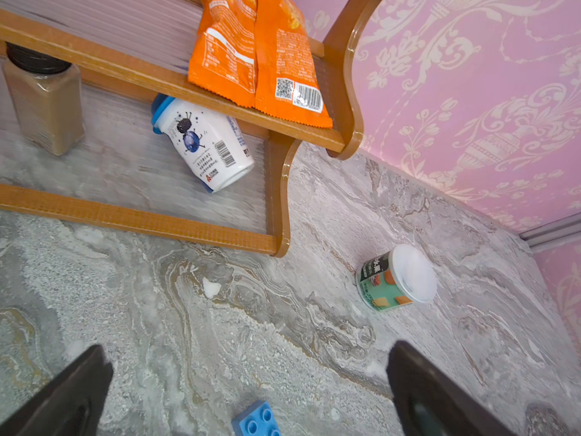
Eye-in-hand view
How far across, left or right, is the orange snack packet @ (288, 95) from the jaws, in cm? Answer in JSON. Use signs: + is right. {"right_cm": 3.2}
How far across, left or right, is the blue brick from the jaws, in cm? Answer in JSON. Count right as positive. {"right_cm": 0.9}
